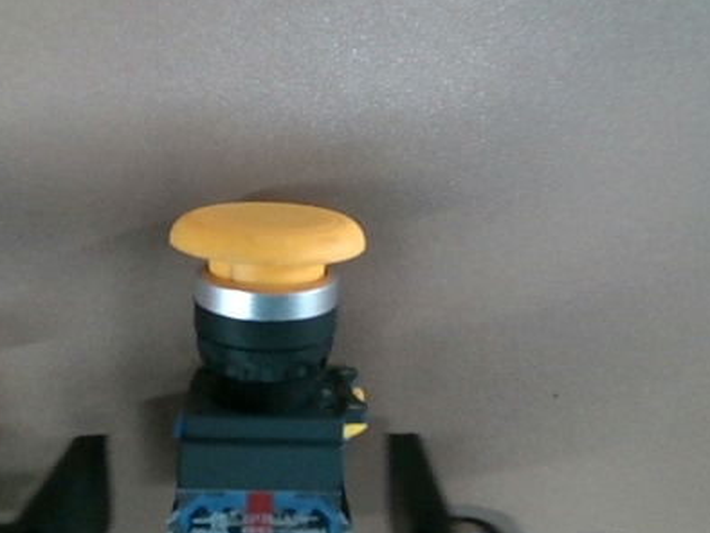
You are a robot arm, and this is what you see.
Query: Taking depth into account, what's the distance between point (491, 488) and point (177, 337)?
Result: The distance separating point (491, 488) and point (177, 337) is roughly 8.5 cm.
Query: In the actual world, point (422, 18) is how far from point (480, 335)?
Result: The 3D distance between point (422, 18) and point (480, 335) comes to 7.5 cm.
Query: Point (247, 220) — depth?
Result: The camera sees point (247, 220) at a depth of 14.9 cm.
Query: What's the 3D distance point (247, 220) to point (409, 272)?
Result: Point (247, 220) and point (409, 272) are 4.2 cm apart.
Query: Find the depth of point (516, 4).
Result: Along the camera's viewing axis, point (516, 4) is 15.7 cm out.
Query: From where this photo was taken, how far away is point (177, 337)?
Result: From the lens, point (177, 337) is about 16.4 cm away.
Query: Which lies at the greater depth: point (491, 488) or point (422, 18)?
Result: Comparing point (491, 488) with point (422, 18), the object at greater depth is point (491, 488).
Query: How far back from the lens is point (409, 272)?
Result: Relative to the camera, point (409, 272) sits at a depth of 16.6 cm.
